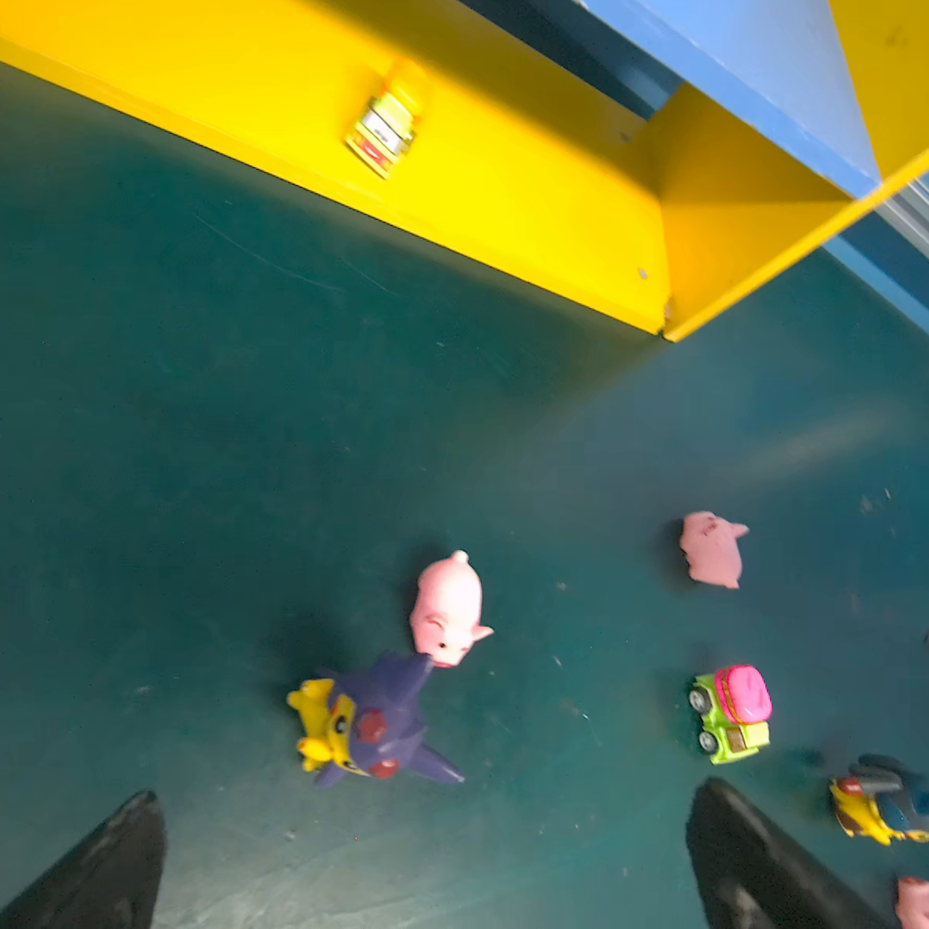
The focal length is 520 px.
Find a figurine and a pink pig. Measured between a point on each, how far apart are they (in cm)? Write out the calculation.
Figurine: pixel (358, 711), depth ~ 18.1 cm
Pink pig: pixel (446, 611), depth ~ 23.4 cm
Difference across the image ~ 4.0 cm
Depth difference = 23.4 - 18.1 = 5.3 cm
Distance = sqrt(difference across the image**2 + depth difference**2) = sqrt(4.0**2 + 5.3**2) = 6.6 cm
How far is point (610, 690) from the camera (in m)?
0.291
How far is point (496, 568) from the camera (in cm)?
27.8
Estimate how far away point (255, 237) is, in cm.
26.4
